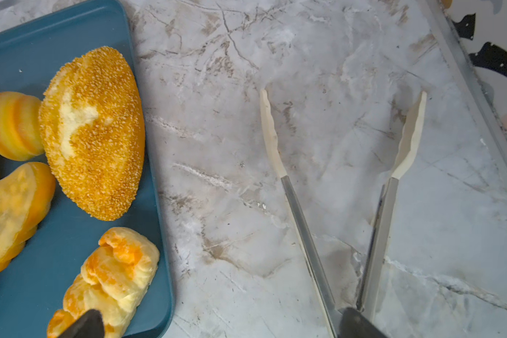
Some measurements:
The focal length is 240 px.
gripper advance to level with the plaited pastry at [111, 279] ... 8.3 cm
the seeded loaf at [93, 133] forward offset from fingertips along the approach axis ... 15.0 cm
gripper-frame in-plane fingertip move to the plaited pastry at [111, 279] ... left 8.7 cm and down 6.8 cm
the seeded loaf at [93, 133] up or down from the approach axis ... up
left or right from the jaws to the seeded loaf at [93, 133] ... left
